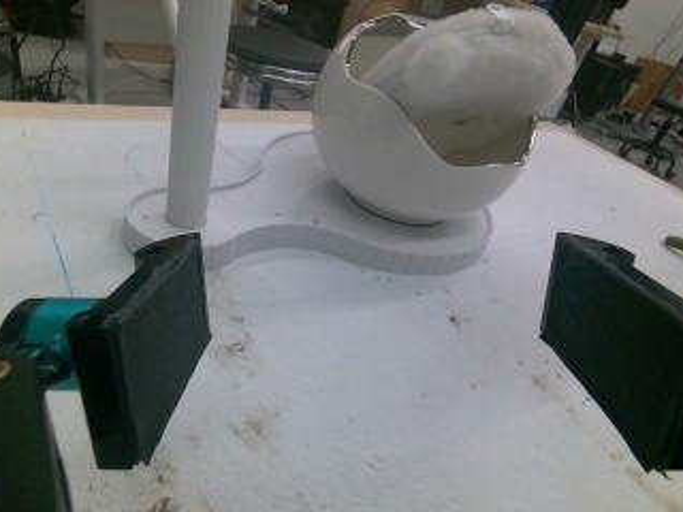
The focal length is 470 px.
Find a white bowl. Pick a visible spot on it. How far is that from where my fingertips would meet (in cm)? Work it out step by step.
Where the fingertips would meet: pixel (374, 286), depth ≈ 11.4 cm
White bowl: pixel (402, 182), depth ≈ 25.1 cm
Ahead = object depth − fingertip depth = 25.1 − 11.4 = 13.7 cm
Right of the fingertips ≈ 2.7 cm
Down from the fingertips ≈ -4.7 cm
Distance = √(ahead² + right² + down²) = √(13.7² + 2.7² + (-4.7)²) = 14.7 cm
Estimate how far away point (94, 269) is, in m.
0.21
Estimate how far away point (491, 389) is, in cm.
21.6
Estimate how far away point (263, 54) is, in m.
1.05
